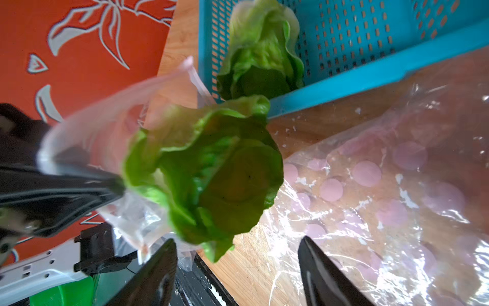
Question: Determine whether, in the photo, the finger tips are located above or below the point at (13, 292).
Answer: above

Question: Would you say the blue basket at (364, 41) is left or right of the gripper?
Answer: right

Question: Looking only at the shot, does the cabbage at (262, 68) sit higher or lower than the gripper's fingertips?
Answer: higher

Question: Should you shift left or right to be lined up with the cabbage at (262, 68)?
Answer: right

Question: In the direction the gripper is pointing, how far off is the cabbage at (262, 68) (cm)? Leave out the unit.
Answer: 13

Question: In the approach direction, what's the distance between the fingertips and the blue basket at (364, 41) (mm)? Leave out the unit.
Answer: 184

